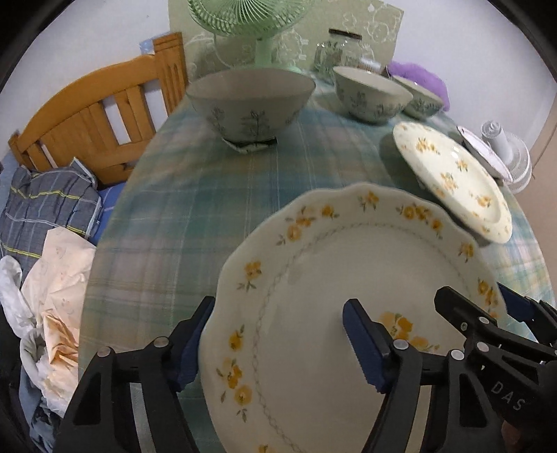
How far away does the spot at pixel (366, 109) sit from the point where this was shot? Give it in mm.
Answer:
approx. 234 mm
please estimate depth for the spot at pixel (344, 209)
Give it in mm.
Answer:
approx. 138 mm
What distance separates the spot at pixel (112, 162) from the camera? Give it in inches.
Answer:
approx. 22.2 in
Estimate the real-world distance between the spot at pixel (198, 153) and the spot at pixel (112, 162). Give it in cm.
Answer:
approx. 67.1 cm
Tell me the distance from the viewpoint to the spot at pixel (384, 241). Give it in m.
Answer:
approx. 0.141 m
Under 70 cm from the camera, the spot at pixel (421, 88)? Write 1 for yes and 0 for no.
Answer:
1
